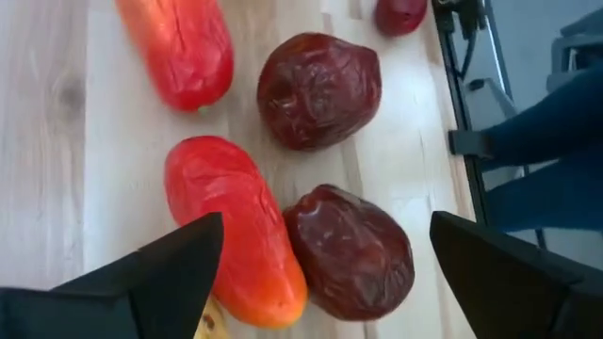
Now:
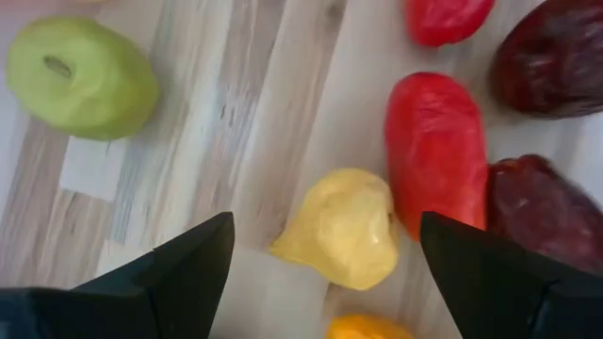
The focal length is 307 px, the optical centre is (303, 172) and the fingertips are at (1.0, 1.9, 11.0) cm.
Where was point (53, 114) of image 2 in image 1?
out of view
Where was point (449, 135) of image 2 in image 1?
[230, 196]
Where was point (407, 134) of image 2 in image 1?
[188, 207]
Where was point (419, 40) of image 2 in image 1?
[177, 107]
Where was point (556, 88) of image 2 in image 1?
[310, 123]
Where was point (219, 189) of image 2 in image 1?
out of view
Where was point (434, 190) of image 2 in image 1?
[235, 261]
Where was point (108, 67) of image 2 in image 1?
out of view
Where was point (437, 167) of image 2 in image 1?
[230, 233]
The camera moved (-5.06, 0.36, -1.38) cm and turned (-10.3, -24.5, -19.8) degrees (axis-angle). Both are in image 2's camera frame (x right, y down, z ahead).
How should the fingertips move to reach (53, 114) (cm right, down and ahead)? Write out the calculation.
Match in image 1: out of view, so can't triangulate
Depth by eye ~ 16.6 cm
Right of the camera ~ -13.8 cm
Down from the camera ~ -3.2 cm
From the fingertips = (right, down, depth) - fingertips = (-13.8, -3.2, 16.6) - (1.0, 1.9, 11.0) = (-14.8, -5.1, 5.6) cm
Between the fingers? no
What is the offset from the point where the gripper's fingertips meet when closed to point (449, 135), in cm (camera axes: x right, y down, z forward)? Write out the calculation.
Match in image 1: (230, 196)
Lens distortion: small
Without the rotation = (230, 196) rotated by (10.3, 24.5, 19.8) degrees = (367, 138)
Disparity in x = 367 - 449 = -82 px
Pixels from centre = 367 - 303 = 64 px
Depth = (focal length * move right - pixels from centre * move ahead) / disparity = (307 * (-5.06) - 64 * (-1.38)) / (-82) = (-1553.42 - (-88.32)) / (-82) = -1465.1 / (-82) = 17.9 cm
Right of the camera = (x - centre x) * depth / focal length = (449 - 303) * 17.9 / 307 = 8.5 cm
Down from the camera = (y - centre y) * depth / focal length = (135 - 172) * 17.9 / 307 = -2.2 cm
From the fingertips = (right, down, depth) - fingertips = (8.5, -2.2, 17.9) - (1.0, 1.9, 11.0) = (7.5, -4.1, 6.9) cm
Between the fingers? no
